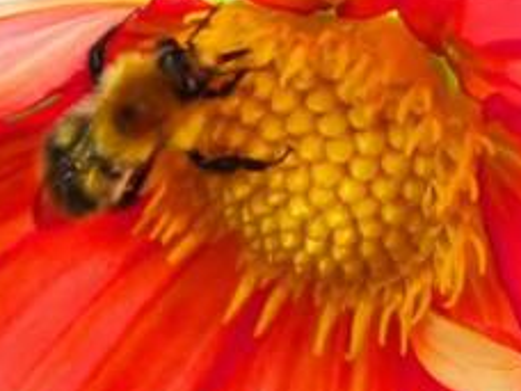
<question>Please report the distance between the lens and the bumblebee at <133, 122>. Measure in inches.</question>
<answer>9.1 inches</answer>
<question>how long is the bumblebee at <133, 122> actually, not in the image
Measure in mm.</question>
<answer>15 millimeters</answer>
